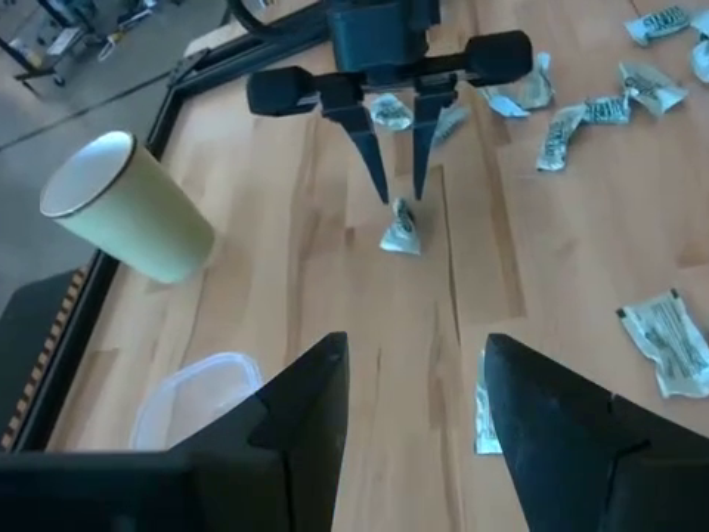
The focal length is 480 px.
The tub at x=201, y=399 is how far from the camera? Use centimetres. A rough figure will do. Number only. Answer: 37
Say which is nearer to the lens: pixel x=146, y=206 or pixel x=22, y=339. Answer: pixel x=146, y=206
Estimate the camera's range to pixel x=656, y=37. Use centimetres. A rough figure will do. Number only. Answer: 37
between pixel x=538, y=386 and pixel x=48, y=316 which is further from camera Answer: pixel x=48, y=316
